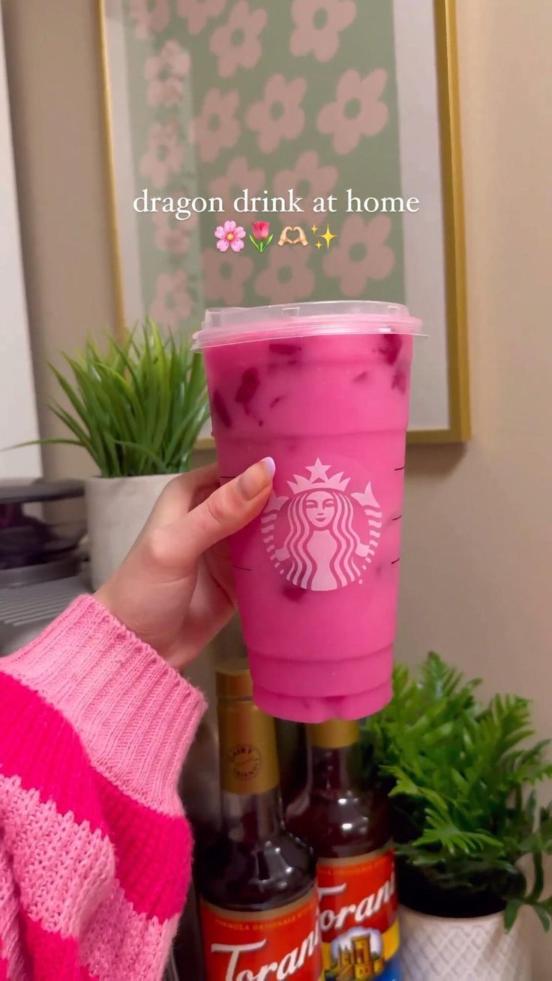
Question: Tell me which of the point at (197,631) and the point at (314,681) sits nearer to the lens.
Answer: the point at (314,681)

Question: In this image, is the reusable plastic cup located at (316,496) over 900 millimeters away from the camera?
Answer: no

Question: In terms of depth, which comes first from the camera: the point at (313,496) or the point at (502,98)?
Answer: the point at (313,496)

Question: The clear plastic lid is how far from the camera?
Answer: about 439 millimeters

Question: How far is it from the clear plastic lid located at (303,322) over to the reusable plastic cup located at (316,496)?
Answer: about 73 millimeters

